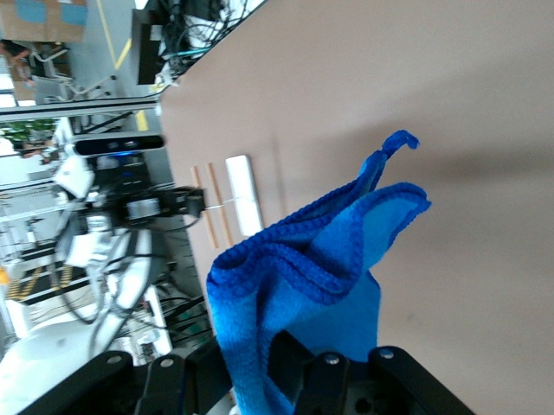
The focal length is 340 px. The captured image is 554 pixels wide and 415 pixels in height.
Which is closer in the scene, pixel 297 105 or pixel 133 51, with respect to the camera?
pixel 297 105

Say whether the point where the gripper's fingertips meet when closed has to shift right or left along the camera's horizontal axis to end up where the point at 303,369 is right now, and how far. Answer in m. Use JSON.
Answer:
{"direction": "right", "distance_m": 0.019}

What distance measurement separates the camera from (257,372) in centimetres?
11.5

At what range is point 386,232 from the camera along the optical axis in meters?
0.131

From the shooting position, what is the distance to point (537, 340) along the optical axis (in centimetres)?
48.1

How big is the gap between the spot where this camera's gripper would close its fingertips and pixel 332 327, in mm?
51

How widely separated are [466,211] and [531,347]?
0.218 m

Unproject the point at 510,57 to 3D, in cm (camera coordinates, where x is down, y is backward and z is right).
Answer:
(-19.2, -42.1, 29.3)

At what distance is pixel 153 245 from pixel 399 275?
1.464ft

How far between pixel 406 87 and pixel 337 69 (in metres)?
0.154

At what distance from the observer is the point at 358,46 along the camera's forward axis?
23.04 inches

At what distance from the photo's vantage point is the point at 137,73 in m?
1.213

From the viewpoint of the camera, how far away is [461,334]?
0.568 meters

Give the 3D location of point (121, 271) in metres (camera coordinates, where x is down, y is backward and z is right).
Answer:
(0.095, -0.507, -0.240)

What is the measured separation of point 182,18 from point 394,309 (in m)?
1.028

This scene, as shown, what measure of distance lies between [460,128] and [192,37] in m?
0.866

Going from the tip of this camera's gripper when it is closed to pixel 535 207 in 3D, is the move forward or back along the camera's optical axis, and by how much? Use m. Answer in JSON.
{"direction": "forward", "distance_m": 0.277}

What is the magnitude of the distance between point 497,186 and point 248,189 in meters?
0.640

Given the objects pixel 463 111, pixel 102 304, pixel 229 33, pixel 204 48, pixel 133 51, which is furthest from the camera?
pixel 133 51

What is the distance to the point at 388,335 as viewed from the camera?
700mm

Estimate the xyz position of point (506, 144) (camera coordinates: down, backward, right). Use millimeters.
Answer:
(-87, -448, 308)

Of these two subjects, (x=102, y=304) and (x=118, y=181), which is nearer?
(x=118, y=181)

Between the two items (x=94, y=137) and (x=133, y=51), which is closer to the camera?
(x=94, y=137)

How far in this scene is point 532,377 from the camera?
498mm

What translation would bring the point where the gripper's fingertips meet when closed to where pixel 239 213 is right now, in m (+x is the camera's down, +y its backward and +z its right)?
(-0.046, -0.884, -0.114)

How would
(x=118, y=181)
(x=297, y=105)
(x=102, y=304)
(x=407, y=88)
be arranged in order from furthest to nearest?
(x=297, y=105) → (x=102, y=304) → (x=407, y=88) → (x=118, y=181)

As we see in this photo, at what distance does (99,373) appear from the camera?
9.8 cm
